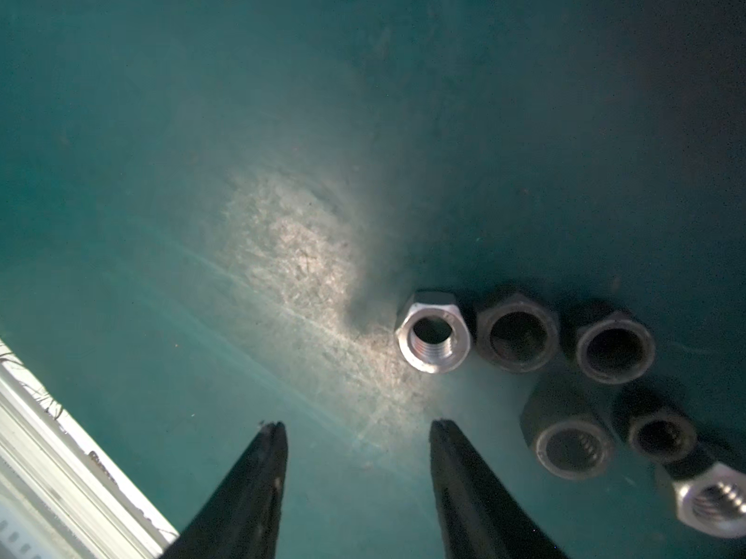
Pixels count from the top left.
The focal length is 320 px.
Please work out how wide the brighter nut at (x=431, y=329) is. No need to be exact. Approx. 2 centimeters.
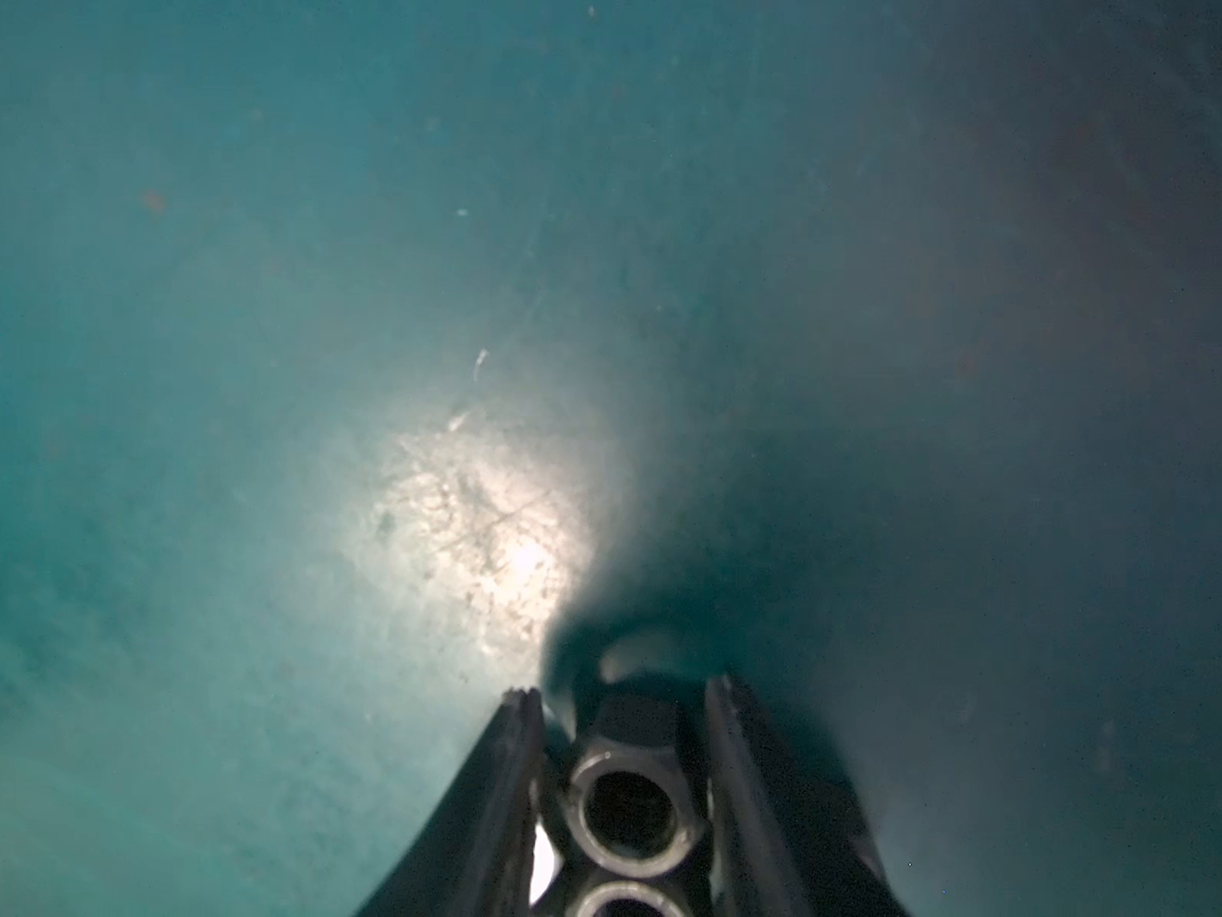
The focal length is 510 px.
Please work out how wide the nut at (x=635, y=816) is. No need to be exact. Approx. 2 centimeters.
